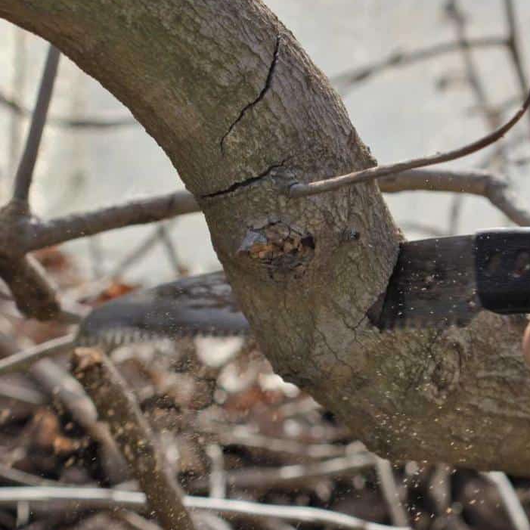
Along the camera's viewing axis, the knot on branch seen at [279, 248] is 59 cm out.
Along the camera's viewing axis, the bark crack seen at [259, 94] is 59 cm out.
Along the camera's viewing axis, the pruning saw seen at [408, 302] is 63 cm out.
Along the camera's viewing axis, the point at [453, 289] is 62 cm out.
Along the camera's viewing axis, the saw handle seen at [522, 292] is 59 cm out.
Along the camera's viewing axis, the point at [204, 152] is 60 cm out.
